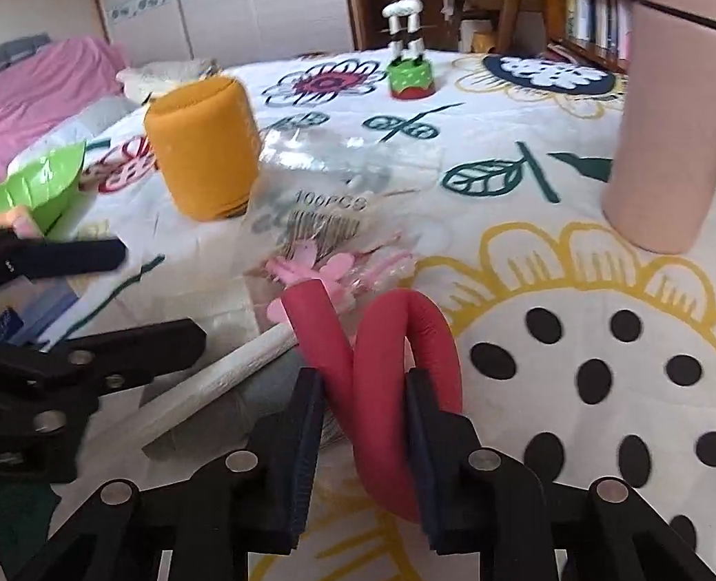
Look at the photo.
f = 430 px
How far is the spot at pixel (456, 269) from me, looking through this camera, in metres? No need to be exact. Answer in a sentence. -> From where the picture was taken, the spot at pixel (456, 269) is about 0.20 meters away.
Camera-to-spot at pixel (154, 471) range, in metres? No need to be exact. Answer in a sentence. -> The picture puts the spot at pixel (154, 471) at a depth of 0.15 meters.
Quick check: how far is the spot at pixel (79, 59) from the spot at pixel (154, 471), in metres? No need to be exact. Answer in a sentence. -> The straight-line distance between the spot at pixel (79, 59) and the spot at pixel (154, 471) is 2.56 meters.
